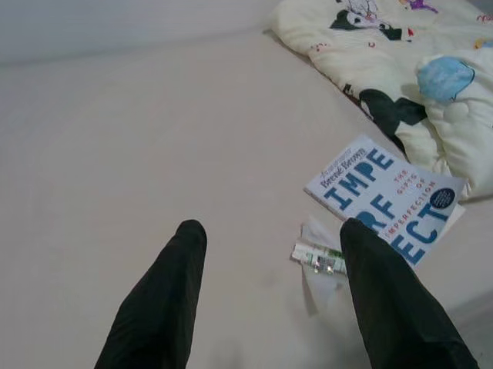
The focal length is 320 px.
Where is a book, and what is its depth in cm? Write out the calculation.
Position in the image: (401, 200)
Endpoints: (338, 157), (444, 226)
Size in the image = √((444 − 338)² + (226 − 157)²) = 126 px
Actual size ≈ 18.0 cm
Depth = focal length × actual size ÷ size in the image = 320 × 18.0 ÷ 126 = 45.7 cm
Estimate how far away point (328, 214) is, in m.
0.450
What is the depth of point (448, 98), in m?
0.483
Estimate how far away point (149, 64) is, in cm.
78.0
